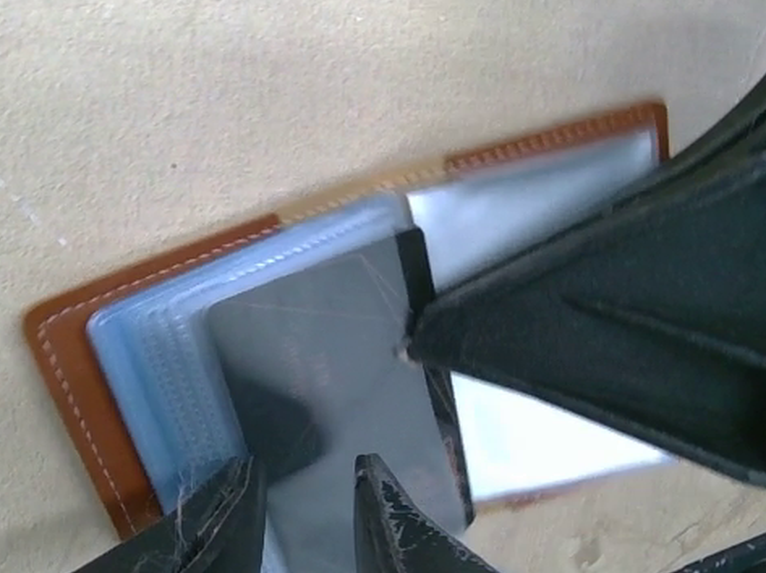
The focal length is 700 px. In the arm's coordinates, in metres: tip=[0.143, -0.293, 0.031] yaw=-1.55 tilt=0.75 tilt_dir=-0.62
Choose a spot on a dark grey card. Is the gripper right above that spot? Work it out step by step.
Dark grey card: pixel (336, 395)
Where the gripper would land: (279, 449)
Error right in the picture ≈ 0.013 m
Error up in the picture ≈ 0.011 m
Picture right, in the arm's axes = (cos(yaw), sin(yaw)) = (cos(-1.55), sin(-1.55)) = (0.021, -1.000)
Picture up, in the arm's axes = (-sin(yaw), cos(yaw)) = (1.000, 0.021)
Move = error right · picture right + error up · picture up = 0.013 · (0.021, -1.000) + 0.011 · (1.000, 0.021) = (0.011, -0.013) m
Goal = tip + move = (0.143, -0.293) + (0.011, -0.013) = (0.154, -0.306) m
Distance to move = √(0.011² + (-0.013)²) = 0.017 m
Lined up (within 0.02 m)? 0.017 < 0.02, so yes
